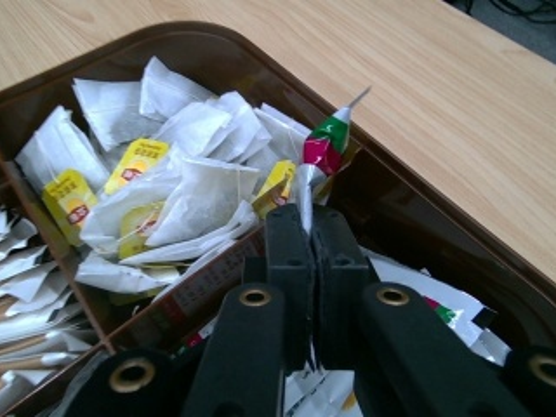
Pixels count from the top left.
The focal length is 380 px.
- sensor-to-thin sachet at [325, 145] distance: 123 mm
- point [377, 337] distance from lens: 63 mm
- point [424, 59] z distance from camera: 284 mm
